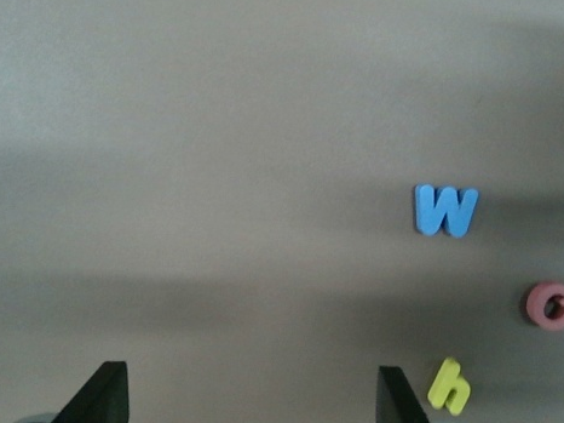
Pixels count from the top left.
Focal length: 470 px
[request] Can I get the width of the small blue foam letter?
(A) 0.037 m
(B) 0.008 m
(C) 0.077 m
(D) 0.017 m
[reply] A
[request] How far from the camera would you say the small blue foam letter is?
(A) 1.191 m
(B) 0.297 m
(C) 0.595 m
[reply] B
